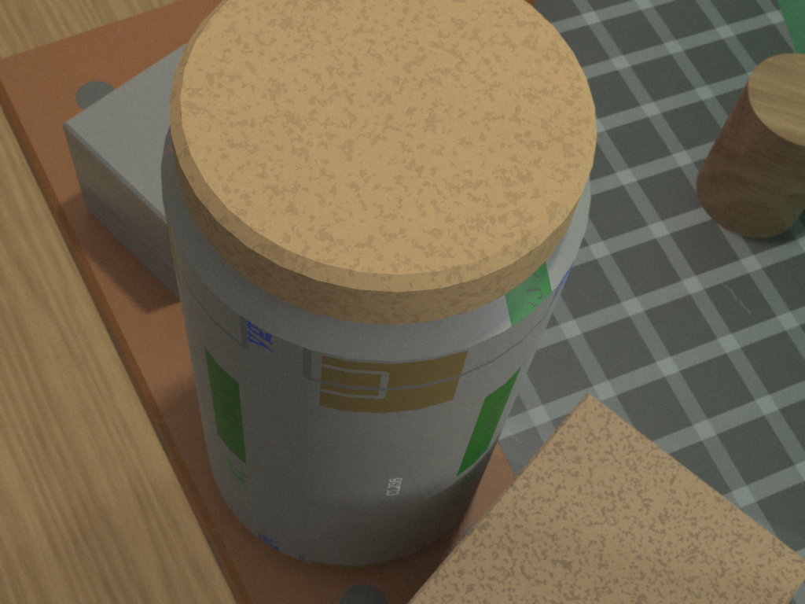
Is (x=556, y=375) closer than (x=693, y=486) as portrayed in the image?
No

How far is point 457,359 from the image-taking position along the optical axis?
0.195 m

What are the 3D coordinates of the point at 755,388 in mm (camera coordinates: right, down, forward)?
(107, 26, 343)

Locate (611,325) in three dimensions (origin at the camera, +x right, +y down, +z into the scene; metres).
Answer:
(0.065, 0.007, 0.349)

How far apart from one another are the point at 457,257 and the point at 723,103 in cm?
25.1

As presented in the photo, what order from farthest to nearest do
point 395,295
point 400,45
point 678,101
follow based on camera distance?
point 678,101 → point 400,45 → point 395,295

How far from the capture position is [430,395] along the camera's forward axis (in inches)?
8.09

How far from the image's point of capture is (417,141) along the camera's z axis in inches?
7.37

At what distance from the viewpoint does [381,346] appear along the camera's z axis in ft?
0.619

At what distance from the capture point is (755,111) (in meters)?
0.331

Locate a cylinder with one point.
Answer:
(760, 154)

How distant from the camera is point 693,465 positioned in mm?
329

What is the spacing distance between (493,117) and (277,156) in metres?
0.037

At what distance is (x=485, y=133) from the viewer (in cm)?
18.9

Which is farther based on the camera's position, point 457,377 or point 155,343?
point 155,343

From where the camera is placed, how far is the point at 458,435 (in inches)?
9.14

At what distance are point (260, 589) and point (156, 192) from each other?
0.362 ft

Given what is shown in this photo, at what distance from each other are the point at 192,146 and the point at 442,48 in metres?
0.048
